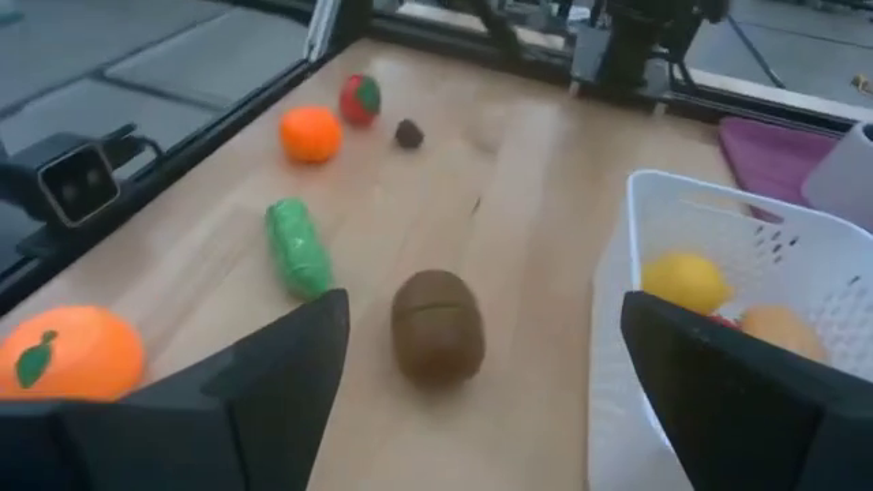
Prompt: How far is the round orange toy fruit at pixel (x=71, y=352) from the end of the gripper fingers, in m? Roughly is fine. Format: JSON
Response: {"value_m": 0.19}

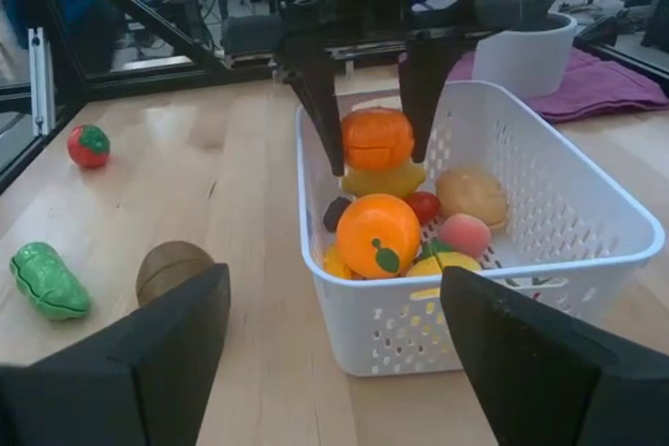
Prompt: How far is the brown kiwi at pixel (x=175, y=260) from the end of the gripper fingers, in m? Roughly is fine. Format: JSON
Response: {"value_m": 0.16}

